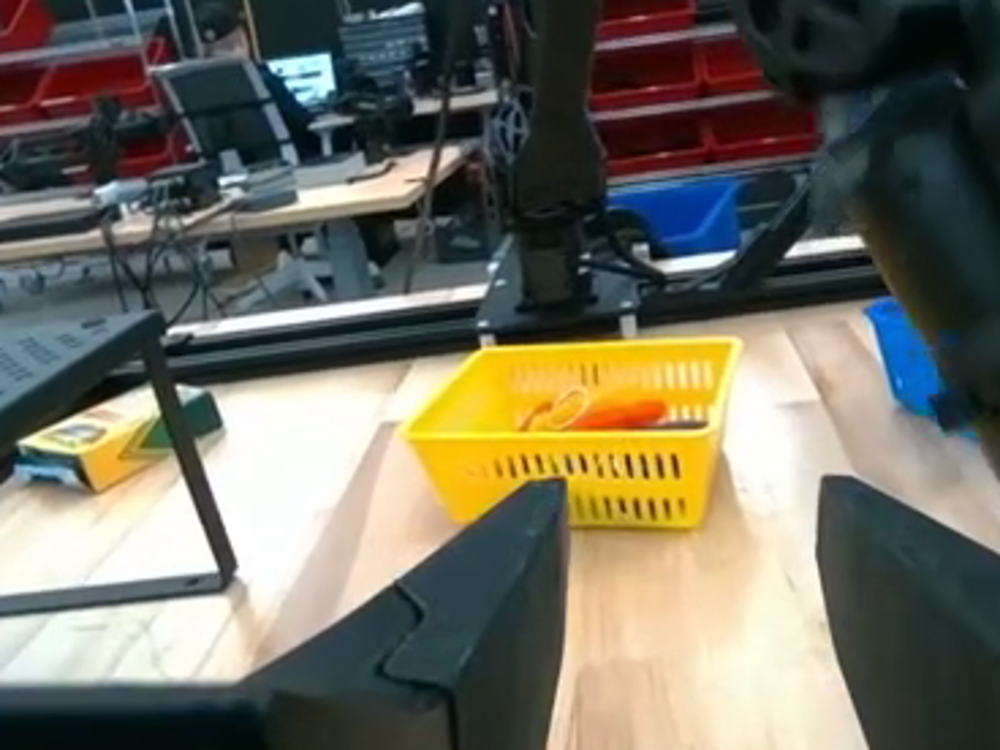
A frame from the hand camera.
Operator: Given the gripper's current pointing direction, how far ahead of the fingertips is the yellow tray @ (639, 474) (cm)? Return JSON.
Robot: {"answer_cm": 26.3}
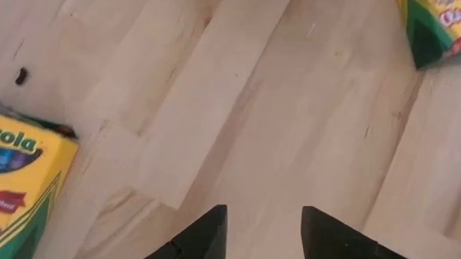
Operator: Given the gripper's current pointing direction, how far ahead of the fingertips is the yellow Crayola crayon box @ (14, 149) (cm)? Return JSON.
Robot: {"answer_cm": 6.6}
